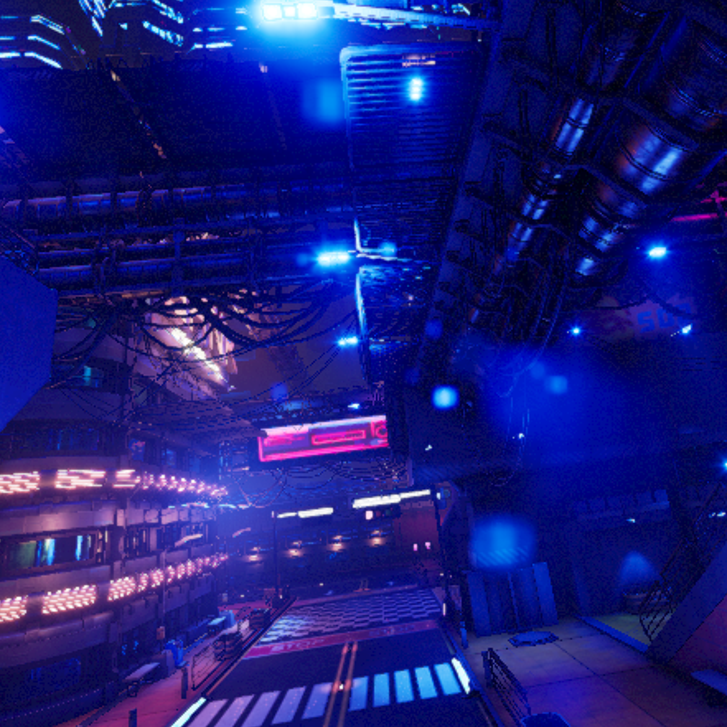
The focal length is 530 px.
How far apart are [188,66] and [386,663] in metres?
24.6

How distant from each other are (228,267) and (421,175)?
309 inches

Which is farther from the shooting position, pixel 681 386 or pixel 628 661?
pixel 681 386

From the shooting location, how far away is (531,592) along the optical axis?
26.3 m

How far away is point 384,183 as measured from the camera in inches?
418

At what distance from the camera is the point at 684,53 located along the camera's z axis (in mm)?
5997

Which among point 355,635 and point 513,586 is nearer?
point 513,586

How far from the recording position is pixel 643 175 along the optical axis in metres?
7.77

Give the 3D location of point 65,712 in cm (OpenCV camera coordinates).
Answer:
(-1140, 1338, 2317)

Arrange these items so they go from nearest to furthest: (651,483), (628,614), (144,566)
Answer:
(628,614) < (651,483) < (144,566)

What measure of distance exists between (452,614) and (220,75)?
27.3m

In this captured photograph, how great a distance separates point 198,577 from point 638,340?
106 feet

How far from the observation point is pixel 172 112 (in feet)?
56.4

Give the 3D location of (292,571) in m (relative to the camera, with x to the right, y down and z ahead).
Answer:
(-7.83, 23.76, 65.23)

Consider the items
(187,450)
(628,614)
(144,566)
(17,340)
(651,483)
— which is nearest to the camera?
(17,340)

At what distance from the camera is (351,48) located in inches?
289

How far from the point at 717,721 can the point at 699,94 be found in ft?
50.6

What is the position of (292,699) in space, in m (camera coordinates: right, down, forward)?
(-2.54, 12.67, 21.85)

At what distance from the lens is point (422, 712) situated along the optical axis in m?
18.2

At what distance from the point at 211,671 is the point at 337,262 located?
2057cm

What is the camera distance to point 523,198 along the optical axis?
9.90m

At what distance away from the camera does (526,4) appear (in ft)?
20.9

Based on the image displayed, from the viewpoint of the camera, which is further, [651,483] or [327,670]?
[651,483]
